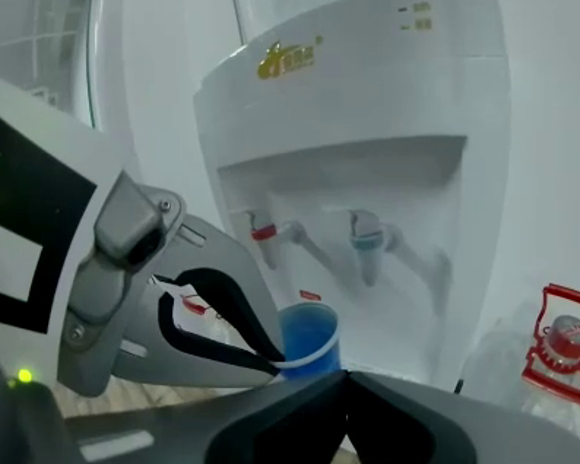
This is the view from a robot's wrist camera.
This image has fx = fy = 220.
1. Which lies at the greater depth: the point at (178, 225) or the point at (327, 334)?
point at (327, 334)
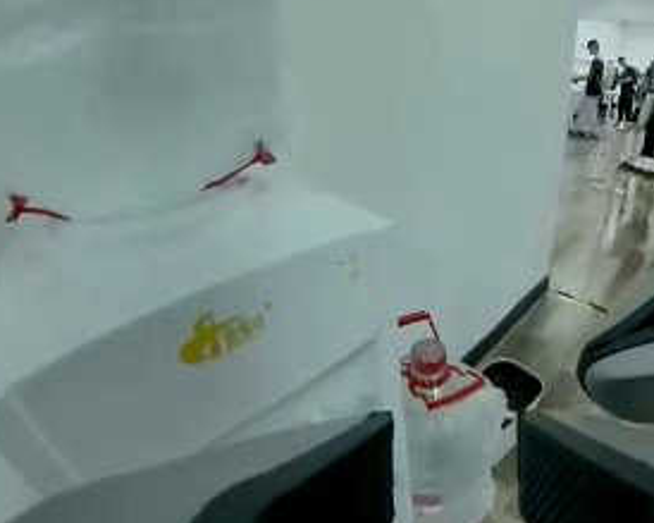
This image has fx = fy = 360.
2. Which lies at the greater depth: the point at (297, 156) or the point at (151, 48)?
point at (297, 156)
